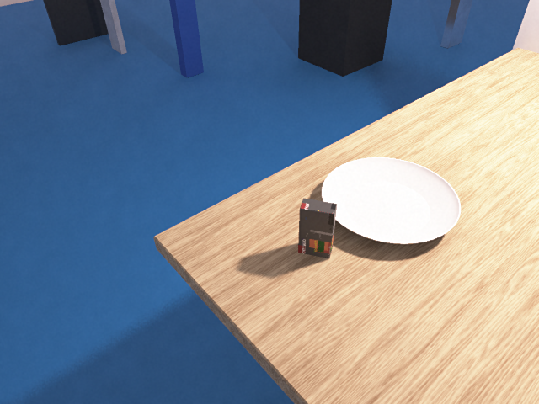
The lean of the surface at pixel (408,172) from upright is 59°.
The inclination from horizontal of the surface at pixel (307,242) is 90°.
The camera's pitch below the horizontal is 40°.
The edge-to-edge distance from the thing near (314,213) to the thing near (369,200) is 2.5cm.
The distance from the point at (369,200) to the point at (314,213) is 17.2cm.
